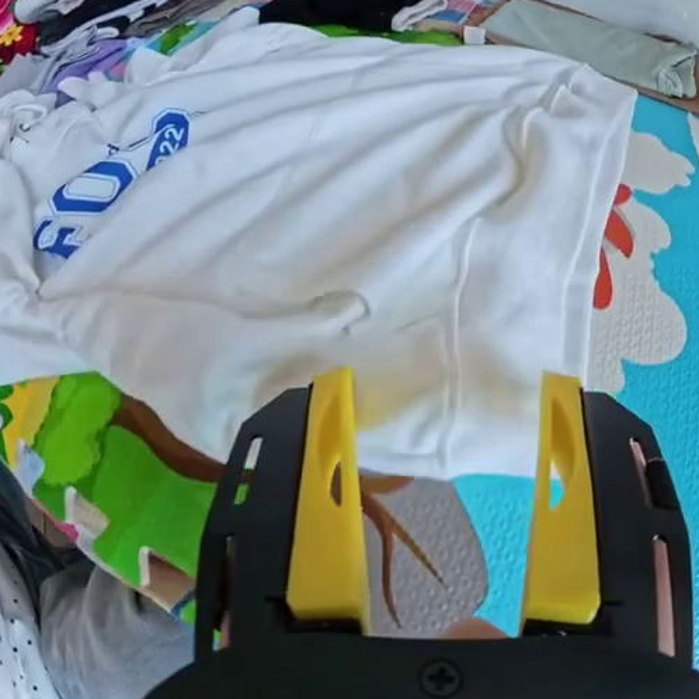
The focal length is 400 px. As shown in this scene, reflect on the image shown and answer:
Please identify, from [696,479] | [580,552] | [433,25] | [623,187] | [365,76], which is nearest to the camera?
[580,552]

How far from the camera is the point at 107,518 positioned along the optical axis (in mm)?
240

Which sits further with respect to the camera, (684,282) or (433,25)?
(433,25)

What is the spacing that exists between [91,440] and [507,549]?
294 millimetres

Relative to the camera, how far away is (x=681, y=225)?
0.283 m

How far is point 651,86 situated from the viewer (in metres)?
0.400

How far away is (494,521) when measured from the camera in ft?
0.673

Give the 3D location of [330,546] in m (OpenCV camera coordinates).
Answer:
(-0.005, 0.036, 0.068)

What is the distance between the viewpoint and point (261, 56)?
0.452 metres

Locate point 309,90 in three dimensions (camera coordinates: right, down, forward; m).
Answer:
(-0.057, -0.283, 0.393)

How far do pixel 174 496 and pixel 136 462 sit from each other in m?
0.039

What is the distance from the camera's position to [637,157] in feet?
1.082

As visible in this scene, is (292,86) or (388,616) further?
(292,86)

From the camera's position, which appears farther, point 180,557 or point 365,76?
point 365,76

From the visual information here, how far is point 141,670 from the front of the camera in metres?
0.217

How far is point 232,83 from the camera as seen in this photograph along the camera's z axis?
0.431 metres

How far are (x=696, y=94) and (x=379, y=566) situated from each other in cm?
75.1

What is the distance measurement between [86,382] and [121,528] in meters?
0.115

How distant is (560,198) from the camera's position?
0.279 meters

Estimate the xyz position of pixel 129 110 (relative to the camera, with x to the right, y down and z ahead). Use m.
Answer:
(-0.312, -0.317, 0.453)

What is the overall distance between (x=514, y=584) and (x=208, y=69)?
0.649 metres

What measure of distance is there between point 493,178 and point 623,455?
0.279m

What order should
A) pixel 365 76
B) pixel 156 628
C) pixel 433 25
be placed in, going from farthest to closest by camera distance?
pixel 433 25
pixel 365 76
pixel 156 628
